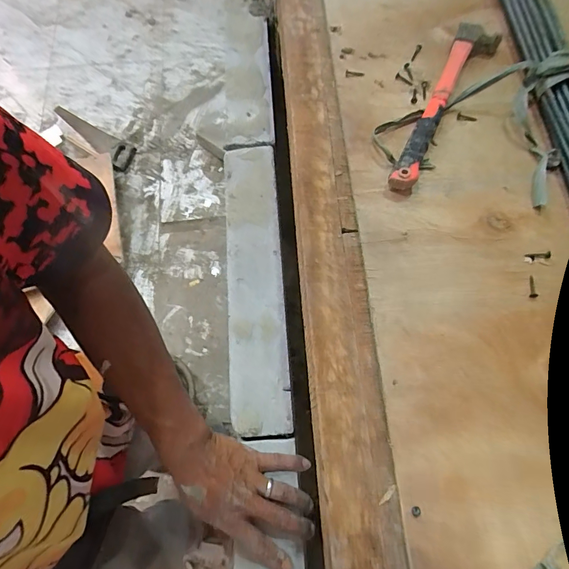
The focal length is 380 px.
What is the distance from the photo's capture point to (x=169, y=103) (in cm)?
151.1

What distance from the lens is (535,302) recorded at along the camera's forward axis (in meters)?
0.38

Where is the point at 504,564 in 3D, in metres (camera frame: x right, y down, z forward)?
(0.178, 0.226, 0.308)

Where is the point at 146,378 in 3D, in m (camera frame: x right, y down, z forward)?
(-0.133, 0.090, 0.365)

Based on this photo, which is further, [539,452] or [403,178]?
[403,178]

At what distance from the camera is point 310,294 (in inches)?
15.25

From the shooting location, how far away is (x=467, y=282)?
388 millimetres

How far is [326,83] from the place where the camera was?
47.7cm

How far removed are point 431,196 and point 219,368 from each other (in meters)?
0.96

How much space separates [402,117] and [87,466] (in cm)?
49.4

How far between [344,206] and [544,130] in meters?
0.25

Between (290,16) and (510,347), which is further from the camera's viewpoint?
(290,16)

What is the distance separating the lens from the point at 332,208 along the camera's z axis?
0.42 metres

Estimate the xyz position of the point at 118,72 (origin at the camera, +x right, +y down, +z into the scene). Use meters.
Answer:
(-0.683, -0.869, 1.565)

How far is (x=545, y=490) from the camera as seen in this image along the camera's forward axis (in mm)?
325

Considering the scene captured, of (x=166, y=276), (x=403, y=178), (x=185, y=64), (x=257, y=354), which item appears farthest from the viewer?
(x=185, y=64)

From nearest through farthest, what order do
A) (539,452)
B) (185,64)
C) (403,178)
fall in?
(539,452), (403,178), (185,64)

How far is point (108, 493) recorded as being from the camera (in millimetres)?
450

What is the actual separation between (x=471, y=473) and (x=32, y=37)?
2119mm

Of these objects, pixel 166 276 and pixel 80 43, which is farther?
pixel 80 43

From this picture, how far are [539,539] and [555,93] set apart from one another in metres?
0.45

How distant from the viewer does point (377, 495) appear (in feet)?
1.09

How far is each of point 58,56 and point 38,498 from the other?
1.84 meters
